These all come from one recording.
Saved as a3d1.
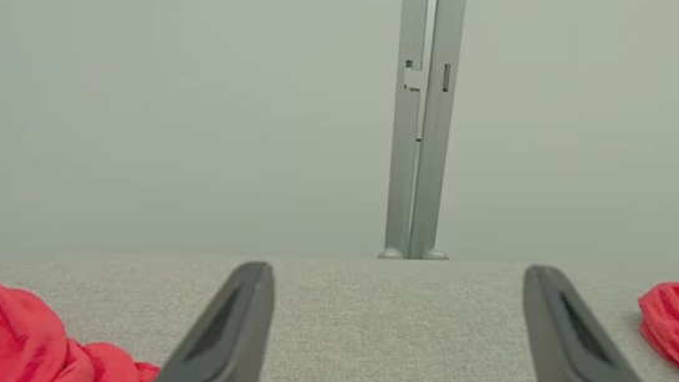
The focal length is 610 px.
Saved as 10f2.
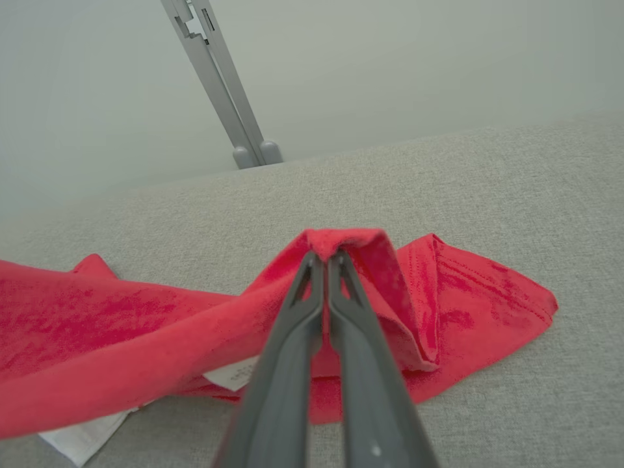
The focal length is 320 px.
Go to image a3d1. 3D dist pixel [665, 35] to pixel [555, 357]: 85 centimetres.
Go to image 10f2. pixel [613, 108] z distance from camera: 61 centimetres.
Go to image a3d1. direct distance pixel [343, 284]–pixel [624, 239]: 59 centimetres.
